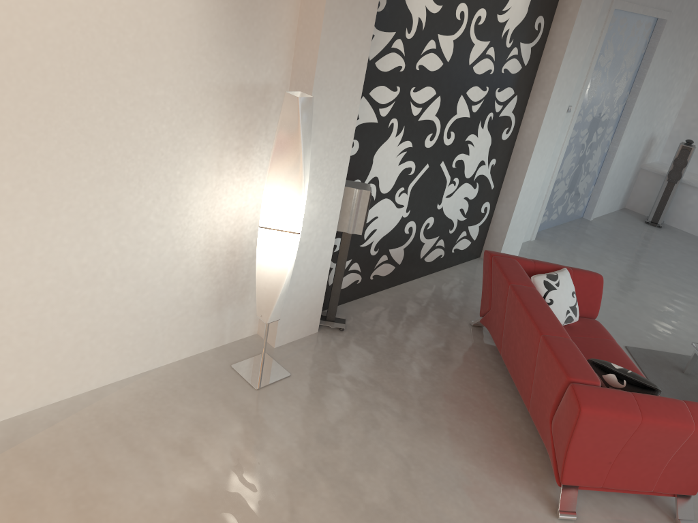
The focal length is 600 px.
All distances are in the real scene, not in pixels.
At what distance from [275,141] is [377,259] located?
1943 millimetres

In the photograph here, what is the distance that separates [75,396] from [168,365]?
572 millimetres

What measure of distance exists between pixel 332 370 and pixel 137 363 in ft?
4.05

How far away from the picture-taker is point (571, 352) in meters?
3.34

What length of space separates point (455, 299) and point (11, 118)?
3695 millimetres

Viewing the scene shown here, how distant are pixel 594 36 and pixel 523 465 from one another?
424cm

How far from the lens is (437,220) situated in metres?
5.28

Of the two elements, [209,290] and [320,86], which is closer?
[320,86]

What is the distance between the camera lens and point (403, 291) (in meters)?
5.20

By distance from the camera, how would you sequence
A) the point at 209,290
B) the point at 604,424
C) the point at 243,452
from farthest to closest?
the point at 209,290
the point at 243,452
the point at 604,424

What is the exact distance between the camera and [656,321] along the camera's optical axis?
5.56 m

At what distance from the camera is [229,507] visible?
9.57ft

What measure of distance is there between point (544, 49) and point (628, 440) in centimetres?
351

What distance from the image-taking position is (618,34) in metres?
6.33

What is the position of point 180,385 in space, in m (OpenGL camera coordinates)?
(-1.01, -0.75, -3.63)

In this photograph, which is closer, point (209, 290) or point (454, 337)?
point (209, 290)

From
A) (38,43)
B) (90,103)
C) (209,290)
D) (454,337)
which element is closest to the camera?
(38,43)

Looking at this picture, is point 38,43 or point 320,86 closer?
point 38,43

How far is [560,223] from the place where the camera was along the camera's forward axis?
7.48m

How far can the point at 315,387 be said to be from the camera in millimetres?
3846

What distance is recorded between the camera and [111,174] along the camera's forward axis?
2.97 m

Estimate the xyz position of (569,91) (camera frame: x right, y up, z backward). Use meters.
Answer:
(2.00, 1.55, -5.49)

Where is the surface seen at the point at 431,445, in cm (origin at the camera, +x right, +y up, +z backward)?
(48, -108, -355)
